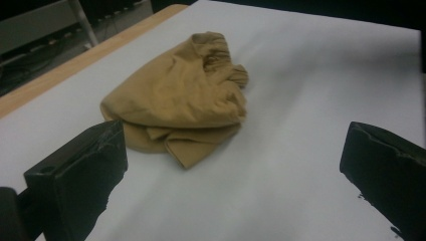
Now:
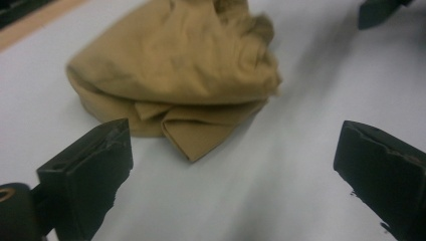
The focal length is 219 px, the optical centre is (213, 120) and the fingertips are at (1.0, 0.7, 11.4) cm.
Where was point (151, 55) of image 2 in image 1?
[159, 96]
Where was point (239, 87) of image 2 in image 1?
[215, 116]
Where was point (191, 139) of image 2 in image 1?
[186, 152]
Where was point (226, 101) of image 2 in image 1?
[208, 126]
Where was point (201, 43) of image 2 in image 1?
[192, 88]
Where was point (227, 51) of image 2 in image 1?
[208, 94]
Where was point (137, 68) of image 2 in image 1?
[149, 104]
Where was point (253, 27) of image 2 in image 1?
[230, 76]
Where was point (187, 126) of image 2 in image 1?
[182, 143]
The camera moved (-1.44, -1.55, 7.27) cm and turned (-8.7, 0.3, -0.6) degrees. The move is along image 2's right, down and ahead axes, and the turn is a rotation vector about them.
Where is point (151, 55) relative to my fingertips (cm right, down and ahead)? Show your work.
Match in image 1: (159, 96)
Lens distortion: small
Without the rotation = (159, 96) rotated by (8.7, -0.3, 0.6) degrees = (157, 61)
Parallax in x = 157 - 151 = 6 px, too small to triangulate
Depth by eye ≈ 16.7 cm
Right of the camera = (x - centre x) × depth / focal length = (151 - 213) × 16.7 / 219 = -4.7 cm
Down from the camera = (y - centre y) × depth / focal length = (55 - 120) × 16.7 / 219 = -5.0 cm
Offset = (right, down, depth) - fingertips = (-4.7, -5.0, 16.7) - (1.0, 0.7, 11.4) = (-5.7, -5.7, 5.3) cm
Between the fingers? no
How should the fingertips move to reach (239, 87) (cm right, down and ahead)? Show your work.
Match in image 1: (215, 116)
Lens distortion: small
Without the rotation = (215, 116) rotated by (8.7, -0.3, 0.6) degrees = (214, 82)
Parallax in x = 214 - 239 = -25 px
Pixels from centre = 214 - 213 = 1 px
Depth = (focal length × move right - pixels from centre × move ahead) / parallax = (219 × (-1.44) - 1 × 7.27) / (-25) = (-315.36 - 7.27) / (-25) = -322.63 / (-25) = 12.9 cm
Right of the camera = (x - centre x) × depth / focal length = (239 - 213) × 12.9 / 219 = 1.5 cm
Down from the camera = (y - centre y) × depth / focal length = (87 - 120) × 12.9 / 219 = -1.9 cm
Offset = (right, down, depth) - fingertips = (1.5, -1.9, 12.9) - (1.0, 0.7, 11.4) = (0.5, -2.6, 1.5) cm
Between the fingers? no
